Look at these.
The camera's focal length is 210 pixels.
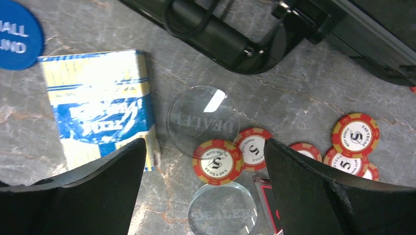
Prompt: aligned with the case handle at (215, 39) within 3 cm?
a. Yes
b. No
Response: b

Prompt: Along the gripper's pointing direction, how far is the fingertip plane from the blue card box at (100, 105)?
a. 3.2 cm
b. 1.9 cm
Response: b

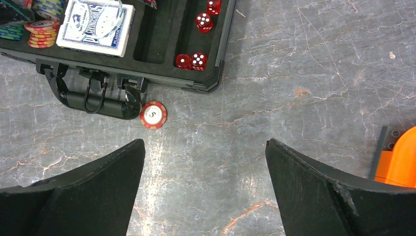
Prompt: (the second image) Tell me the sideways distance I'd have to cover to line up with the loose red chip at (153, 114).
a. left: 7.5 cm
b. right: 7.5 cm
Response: a

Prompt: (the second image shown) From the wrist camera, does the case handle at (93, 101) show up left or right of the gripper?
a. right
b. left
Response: b

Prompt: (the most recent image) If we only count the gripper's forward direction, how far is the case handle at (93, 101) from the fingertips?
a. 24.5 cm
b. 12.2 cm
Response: b

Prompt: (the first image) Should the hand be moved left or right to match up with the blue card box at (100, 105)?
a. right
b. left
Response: b

